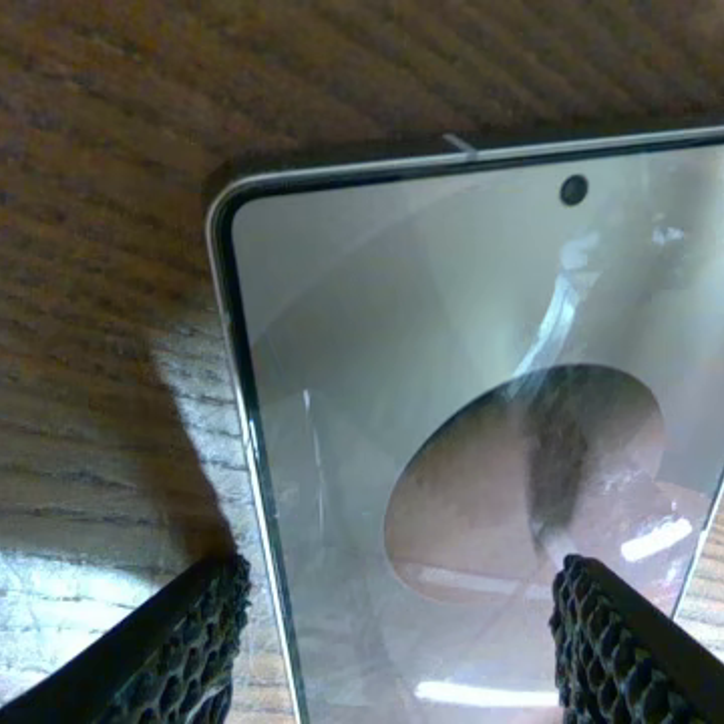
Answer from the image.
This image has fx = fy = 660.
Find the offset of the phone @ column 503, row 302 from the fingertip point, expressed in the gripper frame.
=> right 0.013 m, up 0.045 m and forward 0.001 m
